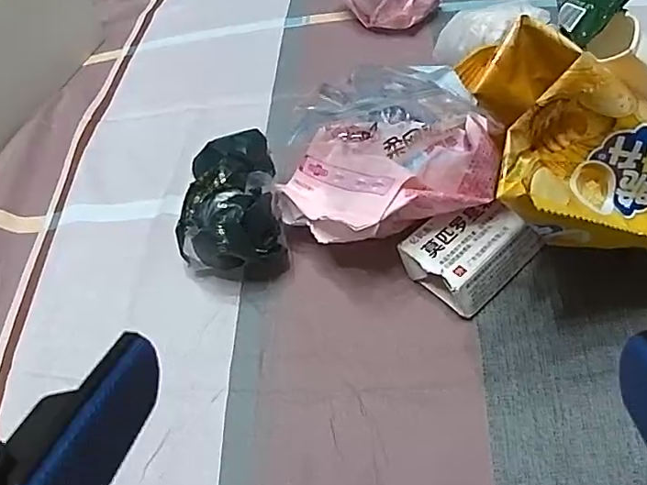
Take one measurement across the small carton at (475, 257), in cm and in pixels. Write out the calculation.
Real size ≈ 4.7 cm
Edges: (440, 222), (505, 286)
Size in the image = √((505 − 440)² + (286 − 222)²) = 91 px
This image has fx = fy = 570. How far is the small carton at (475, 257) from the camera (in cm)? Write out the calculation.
Depth = focal length × real size / size in the image = 570 × 4.7 / 91 = 29.4 cm
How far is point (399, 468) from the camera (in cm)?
22.5
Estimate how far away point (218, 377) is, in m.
0.26
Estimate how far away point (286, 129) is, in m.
0.39
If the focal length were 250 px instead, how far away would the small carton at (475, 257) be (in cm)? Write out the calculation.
Depth = focal length × real size / size in the image = 250 × 4.7 / 91 = 12.9 cm
